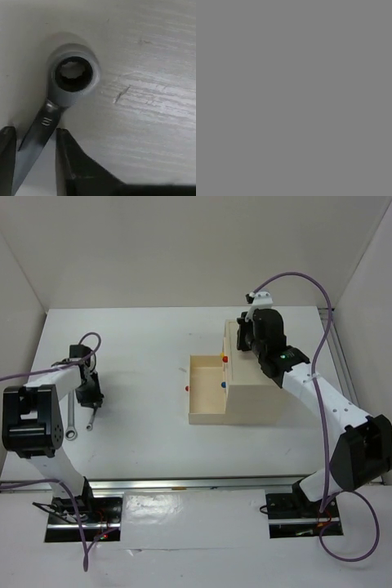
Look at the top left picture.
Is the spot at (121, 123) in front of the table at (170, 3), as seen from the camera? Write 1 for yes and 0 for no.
0
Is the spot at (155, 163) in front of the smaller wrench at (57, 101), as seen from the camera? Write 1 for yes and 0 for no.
0
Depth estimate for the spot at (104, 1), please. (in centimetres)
11.5 cm or so.
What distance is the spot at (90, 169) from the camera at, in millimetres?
Its depth is about 92 mm.
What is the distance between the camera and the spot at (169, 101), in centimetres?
I'd say 14.3 cm.
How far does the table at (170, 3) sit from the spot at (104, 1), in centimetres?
I get 2.5 cm.
